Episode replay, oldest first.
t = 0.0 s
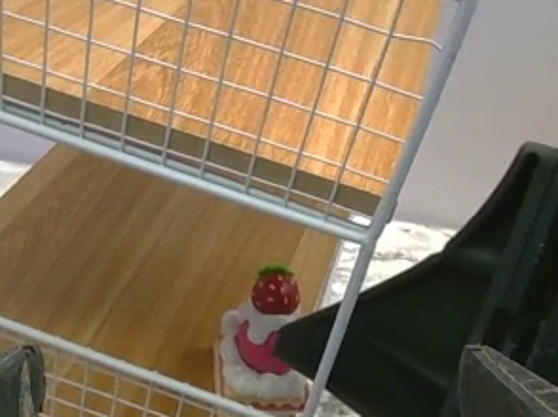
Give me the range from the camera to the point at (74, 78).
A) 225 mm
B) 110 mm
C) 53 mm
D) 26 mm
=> A)
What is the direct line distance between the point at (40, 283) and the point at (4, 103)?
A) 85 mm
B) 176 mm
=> B)
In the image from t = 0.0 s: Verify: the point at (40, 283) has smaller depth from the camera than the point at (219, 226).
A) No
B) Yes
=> B)
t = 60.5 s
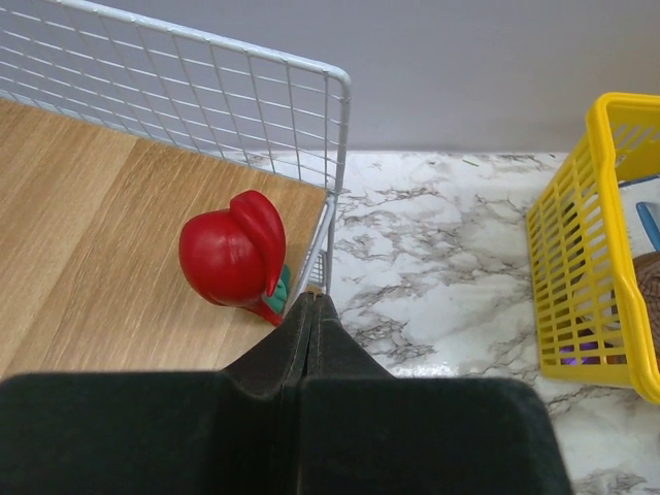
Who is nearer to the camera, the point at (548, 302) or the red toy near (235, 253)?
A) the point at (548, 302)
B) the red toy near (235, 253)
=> B)
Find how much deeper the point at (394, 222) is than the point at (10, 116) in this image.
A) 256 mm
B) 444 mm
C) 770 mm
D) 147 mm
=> B)
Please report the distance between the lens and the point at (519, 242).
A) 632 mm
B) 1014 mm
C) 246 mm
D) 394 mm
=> A)
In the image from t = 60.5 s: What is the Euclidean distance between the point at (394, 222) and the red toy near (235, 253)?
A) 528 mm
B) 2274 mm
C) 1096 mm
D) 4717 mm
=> A)
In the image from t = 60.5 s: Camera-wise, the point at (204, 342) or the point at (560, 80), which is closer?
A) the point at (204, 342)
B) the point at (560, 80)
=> A)
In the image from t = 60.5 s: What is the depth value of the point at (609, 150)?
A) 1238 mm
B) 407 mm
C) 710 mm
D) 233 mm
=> B)
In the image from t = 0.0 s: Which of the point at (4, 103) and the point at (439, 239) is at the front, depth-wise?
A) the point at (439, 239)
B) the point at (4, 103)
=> B)
